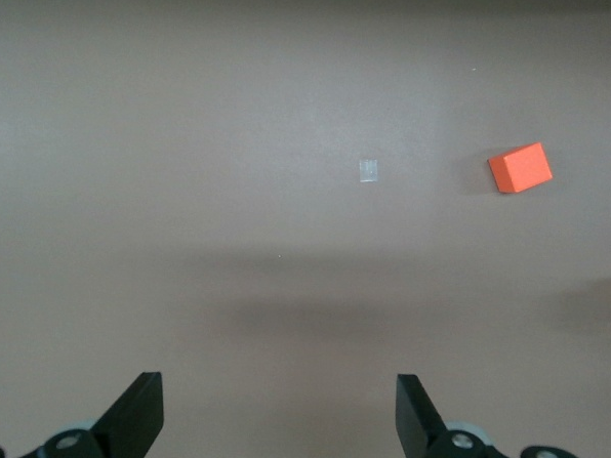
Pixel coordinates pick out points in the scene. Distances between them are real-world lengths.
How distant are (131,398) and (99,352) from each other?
1.808ft

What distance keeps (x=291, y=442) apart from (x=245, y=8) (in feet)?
2.056

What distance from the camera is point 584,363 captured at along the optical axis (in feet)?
1.868

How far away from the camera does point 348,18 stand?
525 mm

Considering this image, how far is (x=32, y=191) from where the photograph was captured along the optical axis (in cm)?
57.2

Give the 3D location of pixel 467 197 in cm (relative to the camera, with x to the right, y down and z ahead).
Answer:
(22.4, -4.4, 54.7)

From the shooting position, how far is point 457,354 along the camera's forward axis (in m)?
0.574

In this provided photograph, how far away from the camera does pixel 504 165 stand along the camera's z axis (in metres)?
0.501

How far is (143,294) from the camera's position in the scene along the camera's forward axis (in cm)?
58.4

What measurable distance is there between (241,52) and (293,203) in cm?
21.5

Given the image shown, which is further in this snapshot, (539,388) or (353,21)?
(539,388)

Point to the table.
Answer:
(280, 413)

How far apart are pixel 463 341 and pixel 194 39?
22.33 inches

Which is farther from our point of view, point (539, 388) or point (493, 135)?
point (539, 388)

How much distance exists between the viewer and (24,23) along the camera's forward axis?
541mm

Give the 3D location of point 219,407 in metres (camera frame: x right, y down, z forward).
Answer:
(-0.130, 0.272, 0.599)

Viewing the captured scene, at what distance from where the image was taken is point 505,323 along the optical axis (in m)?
0.567

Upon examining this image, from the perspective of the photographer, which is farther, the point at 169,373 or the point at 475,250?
the point at 169,373
